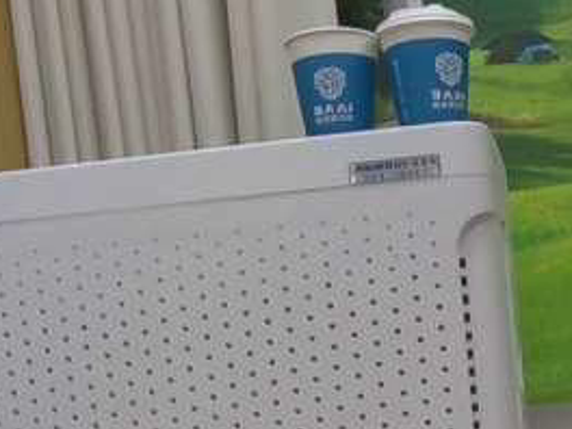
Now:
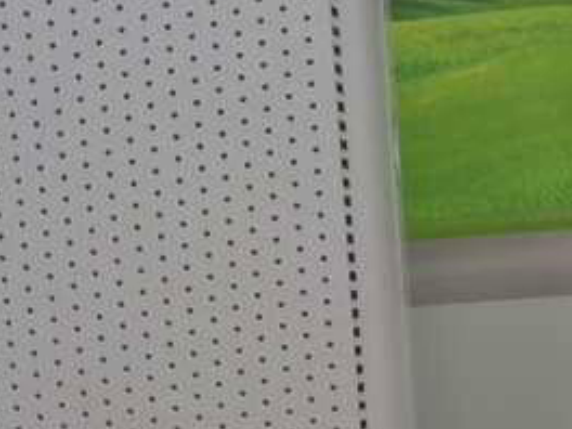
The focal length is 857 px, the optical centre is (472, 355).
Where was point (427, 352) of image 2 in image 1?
out of view
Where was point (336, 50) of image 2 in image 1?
[470, 354]
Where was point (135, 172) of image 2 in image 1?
out of view
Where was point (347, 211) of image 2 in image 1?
out of view
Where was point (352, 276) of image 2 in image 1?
out of view
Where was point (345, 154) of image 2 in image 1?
out of view
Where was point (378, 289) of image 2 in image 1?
out of view
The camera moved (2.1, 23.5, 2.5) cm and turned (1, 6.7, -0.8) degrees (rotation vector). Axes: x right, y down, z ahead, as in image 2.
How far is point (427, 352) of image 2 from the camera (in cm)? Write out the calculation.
In image 1: out of view, so can't triangulate
Estimated depth ≈ 111.7 cm
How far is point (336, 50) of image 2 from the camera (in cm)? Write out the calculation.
In image 1: (470, 354)
Lens distortion: small
Without the rotation = (470, 354) rotated by (-1, -6.7, 0.8) degrees = (369, 368)
Shift in y = 368 − 50 = 318 px
Pixels from centre = 368 − 355 = 13 px
Depth = (focal length × move down − pixels from centre × move ahead) / shift = (857 × 23.5 − 13 × 2.5) / 318 = (20139.5 − 32.5) / 318 = 20107 / 318 = 63.2 cm
